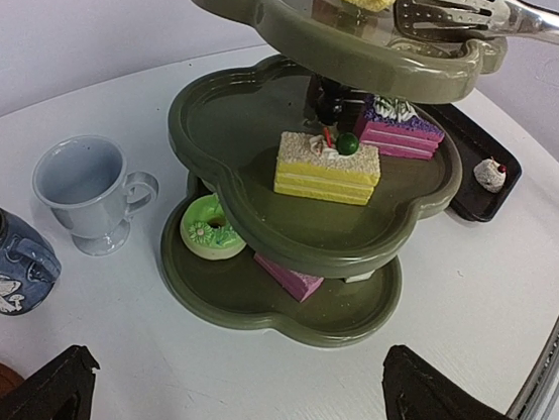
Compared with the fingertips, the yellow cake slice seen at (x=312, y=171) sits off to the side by 4.4 cm right.
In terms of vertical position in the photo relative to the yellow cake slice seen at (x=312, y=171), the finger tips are further down.
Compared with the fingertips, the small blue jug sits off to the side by 19.3 cm left.
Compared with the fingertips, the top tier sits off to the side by 4.0 cm right.
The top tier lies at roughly 11.4 cm from the camera.
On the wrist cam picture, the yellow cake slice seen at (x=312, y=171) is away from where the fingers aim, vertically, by 1.1 cm up.
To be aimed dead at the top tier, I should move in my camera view up.
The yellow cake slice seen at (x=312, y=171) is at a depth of 20.7 cm.
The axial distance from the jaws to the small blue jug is 13.1 cm.
